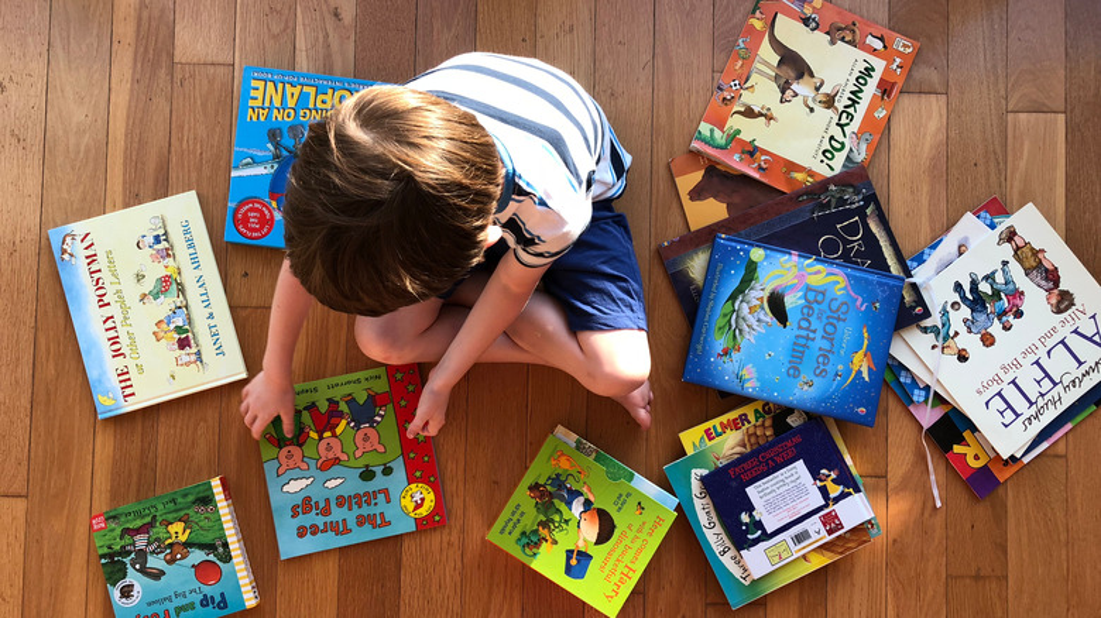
how far the turquoise book at column 793, row 330 from the book cover at column 146, row 304
Roughly is fine.
Answer:
Approx. 79 cm.
Can you measure point column 391, row 374 to point column 689, row 531? Roughly is fine.
Answer:
Approx. 41 cm.
Need depth of the book cover at column 146, row 304 from the camera. Roughly is fine.
Answer:
Approx. 129 cm.
Please compute the straight-line distance between point column 48, row 363 and point column 668, row 10. Roughly is fine.
Answer:
Approx. 88 cm.
Less than 60 cm from the camera: is that where the turquoise book at column 793, row 330 is? True or false?
Answer:
False.
Along the viewing direction, how far away is point column 689, row 531? Roughly is fine.
Answer:
Approx. 132 cm.
